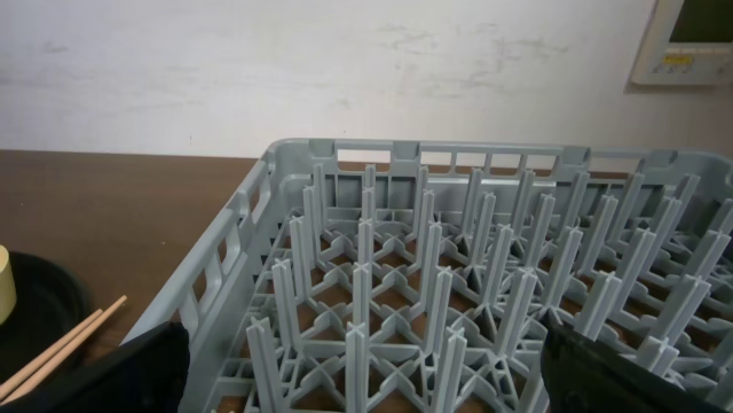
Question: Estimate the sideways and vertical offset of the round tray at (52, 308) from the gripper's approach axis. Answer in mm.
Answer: left: 273 millimetres, then down: 144 millimetres

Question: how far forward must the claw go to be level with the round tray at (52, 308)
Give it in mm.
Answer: ~181 millimetres

